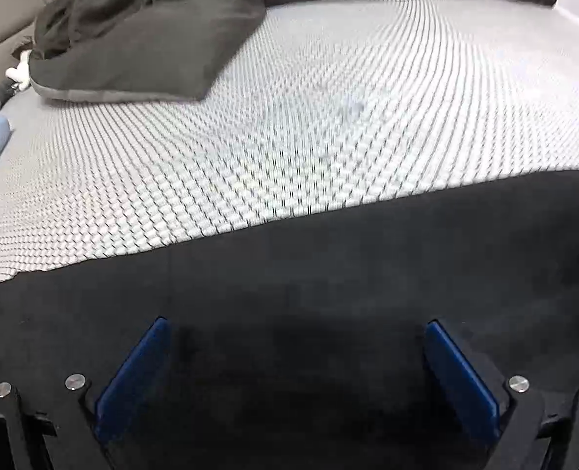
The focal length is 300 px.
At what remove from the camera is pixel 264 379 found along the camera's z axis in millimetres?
121

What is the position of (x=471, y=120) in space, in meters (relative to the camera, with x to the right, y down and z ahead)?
(0.160, -0.102, 0.220)

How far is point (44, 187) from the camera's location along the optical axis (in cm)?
28.0

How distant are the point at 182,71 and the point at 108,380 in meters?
0.373

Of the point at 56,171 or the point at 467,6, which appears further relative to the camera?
the point at 467,6

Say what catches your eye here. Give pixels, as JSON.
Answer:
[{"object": "white honeycomb-textured mattress", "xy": [329, 109]}]

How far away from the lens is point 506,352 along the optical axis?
0.101m

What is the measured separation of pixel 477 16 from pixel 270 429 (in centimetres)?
72.2

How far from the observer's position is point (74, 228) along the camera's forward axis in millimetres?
225

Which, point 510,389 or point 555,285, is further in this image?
point 555,285

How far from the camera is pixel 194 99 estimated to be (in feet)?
1.037

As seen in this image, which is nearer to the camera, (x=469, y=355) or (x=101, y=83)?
(x=469, y=355)

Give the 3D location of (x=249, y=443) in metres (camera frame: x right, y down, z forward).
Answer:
(-0.017, 0.086, 0.103)

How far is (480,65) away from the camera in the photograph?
280 millimetres

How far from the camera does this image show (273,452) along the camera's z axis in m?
0.100

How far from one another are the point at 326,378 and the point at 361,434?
0.095 feet

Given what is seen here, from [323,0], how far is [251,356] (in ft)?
2.281

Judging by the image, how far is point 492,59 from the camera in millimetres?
291
